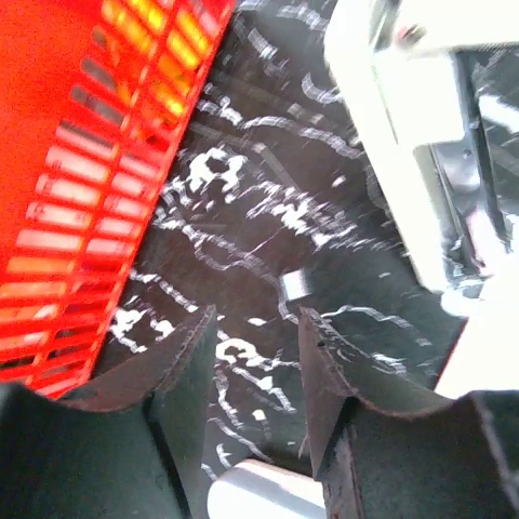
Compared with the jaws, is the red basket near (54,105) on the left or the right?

Left.

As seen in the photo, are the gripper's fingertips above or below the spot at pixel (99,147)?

Below.

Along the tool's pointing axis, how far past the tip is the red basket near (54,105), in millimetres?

105 mm.

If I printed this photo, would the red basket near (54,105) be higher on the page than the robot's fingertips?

Yes.

